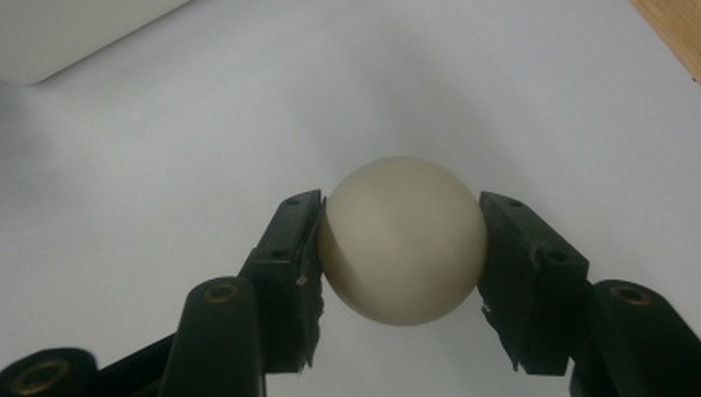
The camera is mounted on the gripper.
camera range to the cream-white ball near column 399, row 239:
3 in
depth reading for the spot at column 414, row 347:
9 in
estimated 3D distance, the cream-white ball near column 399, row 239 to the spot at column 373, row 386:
7 in
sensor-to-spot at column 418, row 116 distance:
10 in
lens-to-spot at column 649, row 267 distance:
10 in
